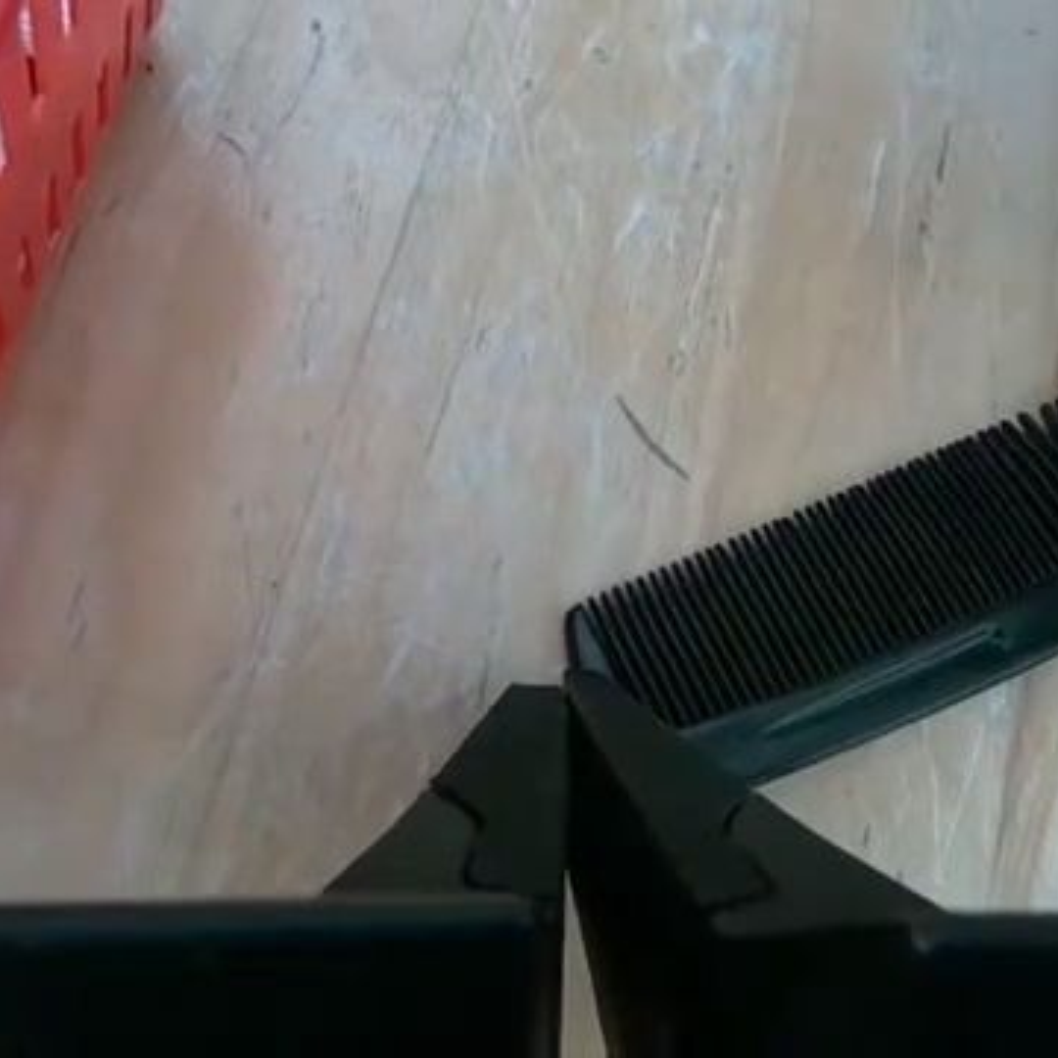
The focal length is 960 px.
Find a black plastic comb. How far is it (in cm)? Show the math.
Location: (897, 598)
Opposite edges: (949, 449), (1041, 659)
Size in pixels = sqrt((1041 - 949)^2 + (659 - 449)^2) = 229 px
Real size ≈ 2.7 cm
Depth = focal length * real size / size in pixels = 960 * 2.7 / 229 = 11.3 cm
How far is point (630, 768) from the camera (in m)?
0.080
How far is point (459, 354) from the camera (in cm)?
11.0
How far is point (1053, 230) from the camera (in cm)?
12.4
